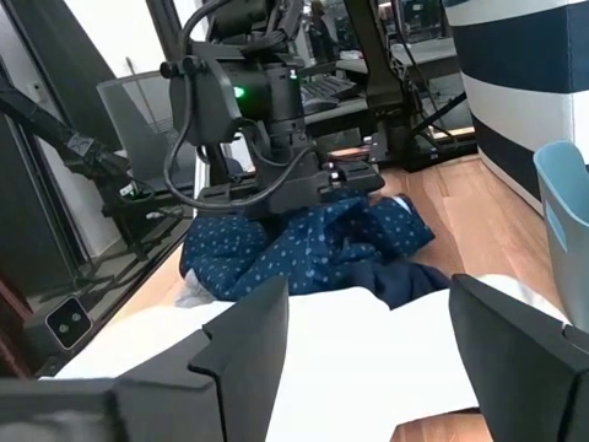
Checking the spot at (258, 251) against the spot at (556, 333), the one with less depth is the spot at (556, 333).
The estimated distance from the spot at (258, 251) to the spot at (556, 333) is thirty-four centimetres.
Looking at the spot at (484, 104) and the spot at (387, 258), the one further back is the spot at (484, 104).
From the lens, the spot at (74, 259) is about two hundred seventy-seven centimetres away.
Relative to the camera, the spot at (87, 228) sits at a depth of two hundred ninety centimetres.
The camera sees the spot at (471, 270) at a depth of thirty-eight centimetres.
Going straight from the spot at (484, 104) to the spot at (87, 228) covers two hundred ninety-three centimetres.
